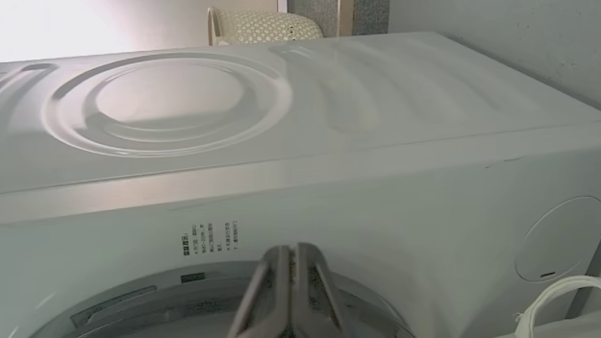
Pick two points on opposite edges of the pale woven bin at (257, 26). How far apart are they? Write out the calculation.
Real size ~ 24.3 cm
Endpoints: (208, 26), (317, 26)
Size in the image = 317 - 208 = 109 px
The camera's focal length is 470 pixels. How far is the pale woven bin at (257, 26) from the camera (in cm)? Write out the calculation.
Depth = focal length * real size / size in the image = 470 * 24.3 / 109 = 104.8 cm
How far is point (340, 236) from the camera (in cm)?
43.6
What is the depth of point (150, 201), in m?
0.377
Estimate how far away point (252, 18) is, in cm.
103.9
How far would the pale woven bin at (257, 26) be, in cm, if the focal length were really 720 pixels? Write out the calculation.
Depth = focal length * real size / size in the image = 720 * 24.3 / 109 = 160.5 cm
